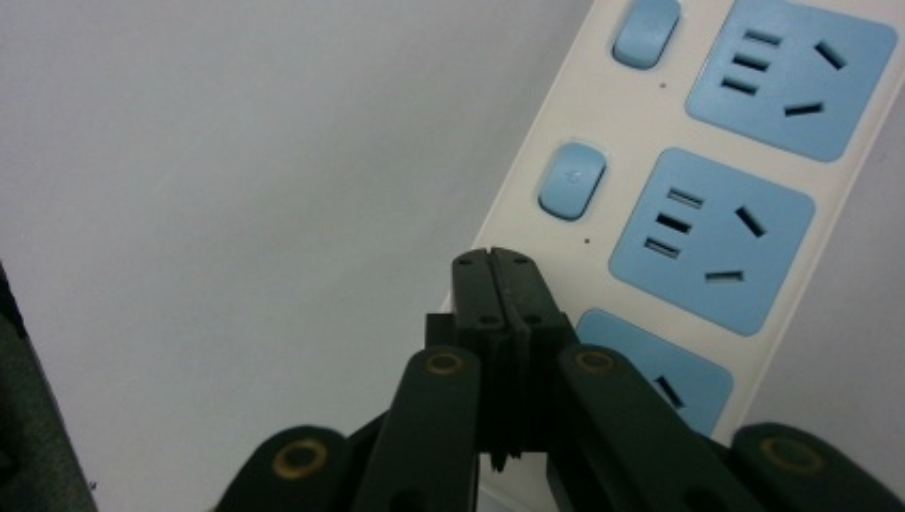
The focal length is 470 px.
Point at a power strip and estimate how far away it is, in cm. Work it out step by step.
Position in the image: (690, 161)
Edge pixels: (549, 92), (828, 231)
Apparent span = √((828 - 549)² + (231 - 92)²) = 312 px
True span ≈ 7.0 cm
Distance from the camera = focal length × true span / apparent span = 470 × 7.0 / 312 = 10.5 cm
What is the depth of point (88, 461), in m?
0.17
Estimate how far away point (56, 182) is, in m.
0.19
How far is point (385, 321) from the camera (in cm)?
15.0
